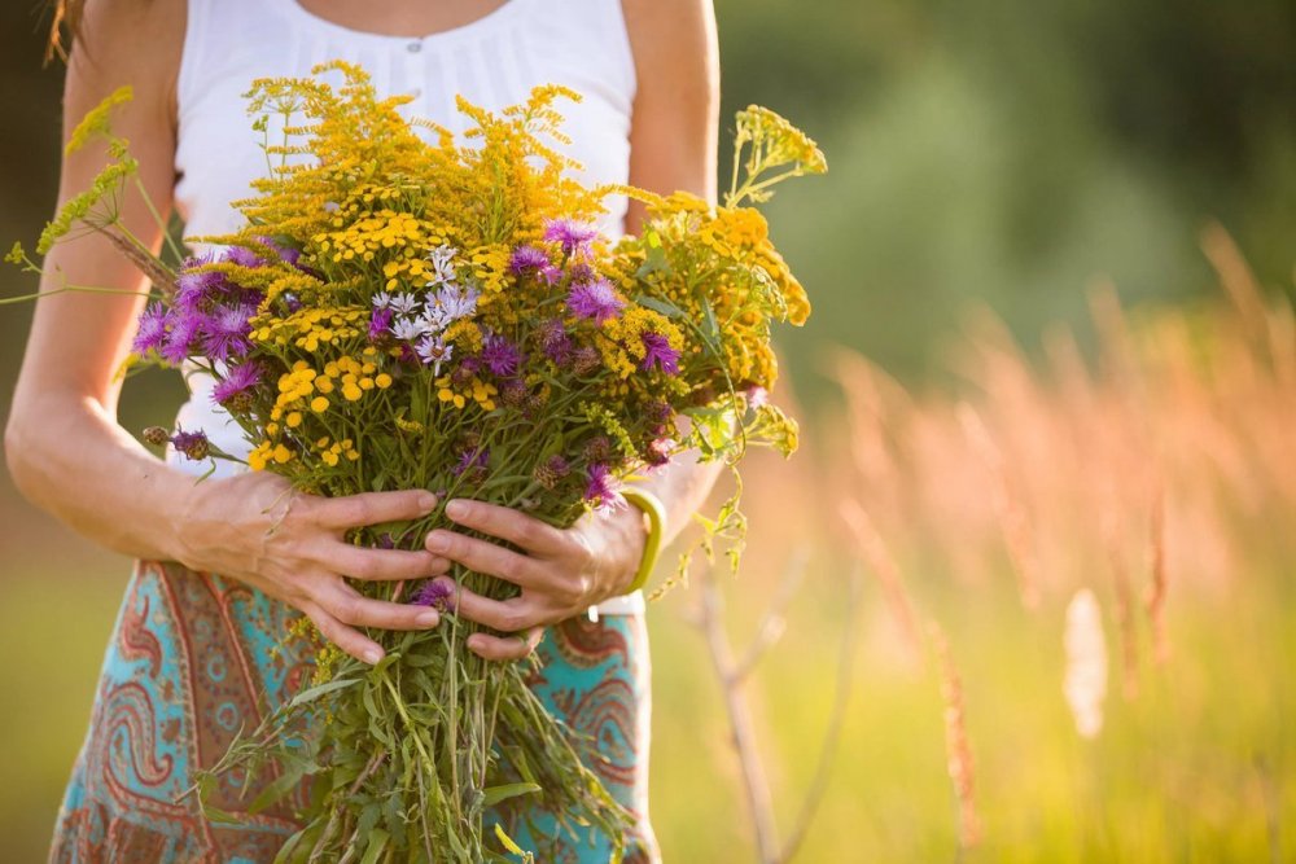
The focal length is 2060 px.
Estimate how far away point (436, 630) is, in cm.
122.2
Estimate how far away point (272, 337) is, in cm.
116.7
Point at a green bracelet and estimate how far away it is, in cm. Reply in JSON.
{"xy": [653, 531], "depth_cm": 133.4}
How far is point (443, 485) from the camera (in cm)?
122.2
